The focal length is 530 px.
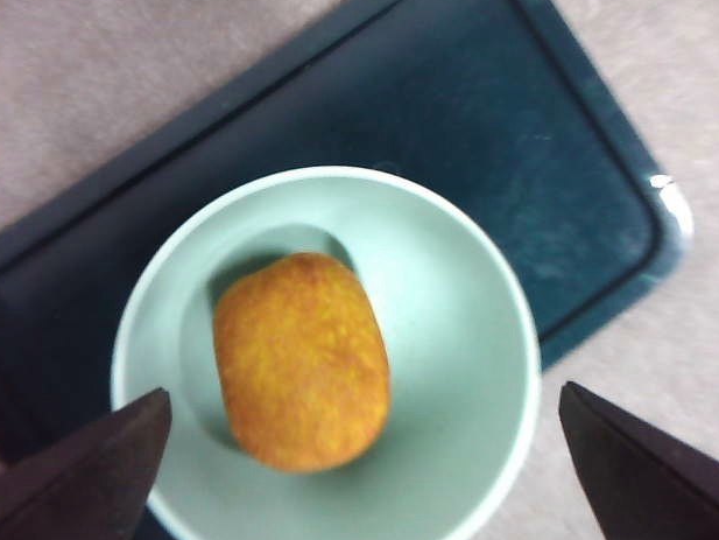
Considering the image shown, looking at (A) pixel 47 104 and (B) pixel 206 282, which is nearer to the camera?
(B) pixel 206 282

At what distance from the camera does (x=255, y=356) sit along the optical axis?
6.37 inches

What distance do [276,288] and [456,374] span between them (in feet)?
0.23

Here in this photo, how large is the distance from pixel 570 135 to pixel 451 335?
0.10m

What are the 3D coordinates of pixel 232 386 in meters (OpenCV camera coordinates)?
(-0.039, 0.036, 0.165)

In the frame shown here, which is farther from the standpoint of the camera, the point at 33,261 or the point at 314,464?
the point at 33,261

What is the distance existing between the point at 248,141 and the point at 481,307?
110 mm

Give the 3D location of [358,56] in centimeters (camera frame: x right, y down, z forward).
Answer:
(0.0, -8.5, 21.1)

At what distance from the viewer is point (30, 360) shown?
0.650 feet

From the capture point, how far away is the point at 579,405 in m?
0.11

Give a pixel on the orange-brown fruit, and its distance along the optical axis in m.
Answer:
(302, 359), 0.161 m

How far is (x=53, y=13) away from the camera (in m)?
0.21

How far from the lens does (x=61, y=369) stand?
0.653 ft

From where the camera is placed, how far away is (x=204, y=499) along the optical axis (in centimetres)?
16.1

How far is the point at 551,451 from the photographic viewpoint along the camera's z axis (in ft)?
0.73

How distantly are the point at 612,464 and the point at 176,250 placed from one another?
120 millimetres

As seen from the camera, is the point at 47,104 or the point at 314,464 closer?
the point at 314,464

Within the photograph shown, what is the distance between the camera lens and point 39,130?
20.5 centimetres

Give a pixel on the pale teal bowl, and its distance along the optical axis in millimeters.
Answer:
[452, 260], 178 millimeters
